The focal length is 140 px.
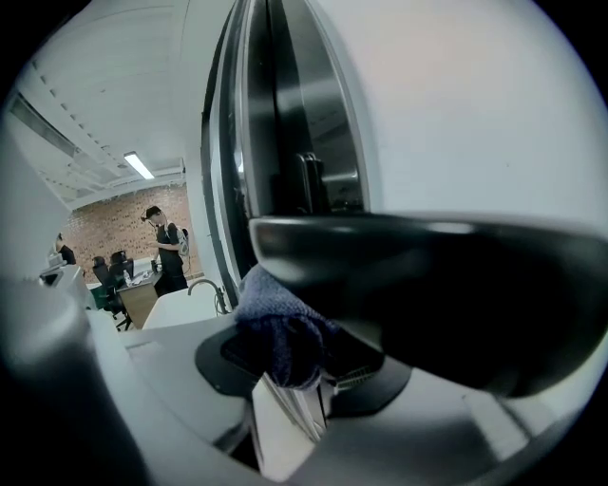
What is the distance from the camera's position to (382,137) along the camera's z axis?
0.07 m

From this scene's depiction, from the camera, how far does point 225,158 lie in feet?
0.44

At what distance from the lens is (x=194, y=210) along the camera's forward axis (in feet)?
6.74

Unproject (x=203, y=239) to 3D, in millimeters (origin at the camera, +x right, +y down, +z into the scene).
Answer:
(-1671, 39, 2126)

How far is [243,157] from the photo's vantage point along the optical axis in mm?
107

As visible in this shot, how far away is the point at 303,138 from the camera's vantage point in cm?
9.6

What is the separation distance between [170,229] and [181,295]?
0.95 m

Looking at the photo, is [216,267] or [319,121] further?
[216,267]

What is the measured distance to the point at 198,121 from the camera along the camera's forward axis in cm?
134.1

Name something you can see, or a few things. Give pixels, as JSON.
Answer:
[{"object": "blue cloth", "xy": [281, 327]}, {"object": "black handle", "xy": [399, 274]}]

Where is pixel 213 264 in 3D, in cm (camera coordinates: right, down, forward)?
(-147.4, 44.3, 210.2)

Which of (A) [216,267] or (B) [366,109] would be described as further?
(A) [216,267]

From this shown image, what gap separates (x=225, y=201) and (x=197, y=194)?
2.68 m

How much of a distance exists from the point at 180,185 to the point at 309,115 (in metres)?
4.22

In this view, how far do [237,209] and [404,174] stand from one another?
0.15 metres

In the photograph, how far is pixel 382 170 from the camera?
7.1 cm

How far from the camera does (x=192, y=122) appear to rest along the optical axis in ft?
4.35

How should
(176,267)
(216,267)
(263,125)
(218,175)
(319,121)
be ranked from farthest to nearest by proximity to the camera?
1. (216,267)
2. (176,267)
3. (218,175)
4. (263,125)
5. (319,121)
